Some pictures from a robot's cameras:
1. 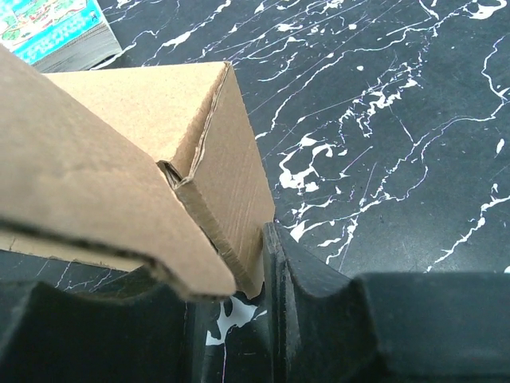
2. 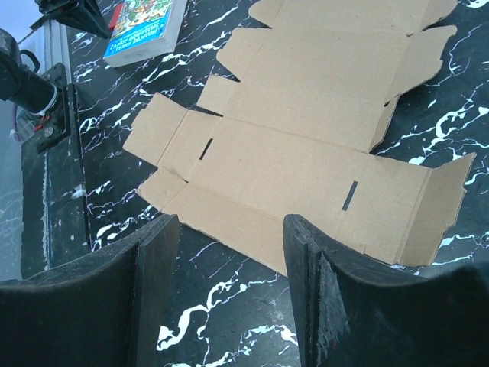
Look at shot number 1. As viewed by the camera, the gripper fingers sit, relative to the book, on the right.
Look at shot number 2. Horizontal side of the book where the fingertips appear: right
